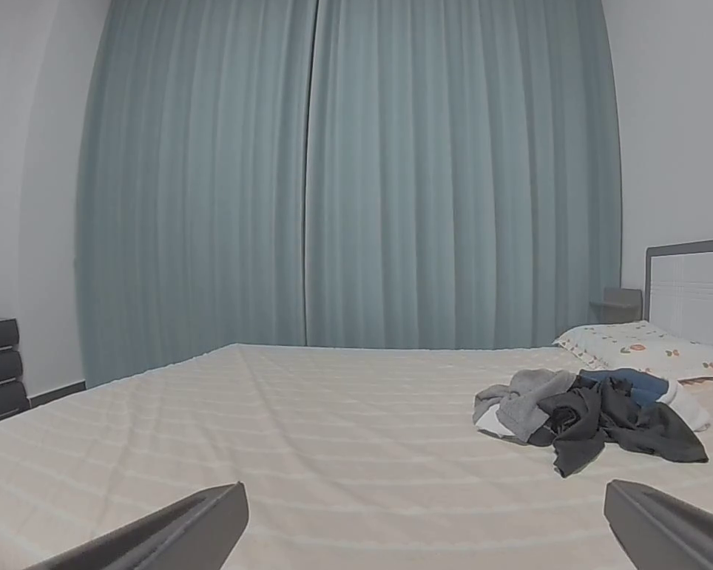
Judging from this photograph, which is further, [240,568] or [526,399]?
[526,399]

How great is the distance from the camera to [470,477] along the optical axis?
21.66 inches

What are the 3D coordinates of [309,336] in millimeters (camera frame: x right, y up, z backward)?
(-250, -266, -2028)

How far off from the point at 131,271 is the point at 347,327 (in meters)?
1.405

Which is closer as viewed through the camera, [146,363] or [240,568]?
[240,568]

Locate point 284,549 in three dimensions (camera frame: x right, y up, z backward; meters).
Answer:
(-0.096, -0.313, -0.403)

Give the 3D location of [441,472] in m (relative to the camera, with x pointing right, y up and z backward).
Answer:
(0.132, -0.307, -0.575)

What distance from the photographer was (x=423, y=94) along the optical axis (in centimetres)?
189.8

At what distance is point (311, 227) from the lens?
2017 millimetres

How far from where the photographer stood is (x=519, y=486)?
502 millimetres

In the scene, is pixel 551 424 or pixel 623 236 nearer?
pixel 551 424

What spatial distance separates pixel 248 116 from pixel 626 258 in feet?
7.220

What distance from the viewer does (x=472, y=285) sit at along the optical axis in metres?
1.877

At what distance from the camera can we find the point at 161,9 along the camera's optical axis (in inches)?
86.60

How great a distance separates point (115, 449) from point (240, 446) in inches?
9.81

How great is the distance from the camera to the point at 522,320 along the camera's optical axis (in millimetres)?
1837

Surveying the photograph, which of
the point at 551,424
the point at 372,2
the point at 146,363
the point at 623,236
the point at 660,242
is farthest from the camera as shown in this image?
the point at 146,363

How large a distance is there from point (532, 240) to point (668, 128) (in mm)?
847

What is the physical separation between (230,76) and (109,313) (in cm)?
162.1

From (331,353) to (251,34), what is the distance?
6.297 feet

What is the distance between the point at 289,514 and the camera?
0.475 meters

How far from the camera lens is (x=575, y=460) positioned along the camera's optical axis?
0.525 m

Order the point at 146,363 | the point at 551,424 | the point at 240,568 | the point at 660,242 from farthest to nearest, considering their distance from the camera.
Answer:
the point at 146,363, the point at 660,242, the point at 551,424, the point at 240,568
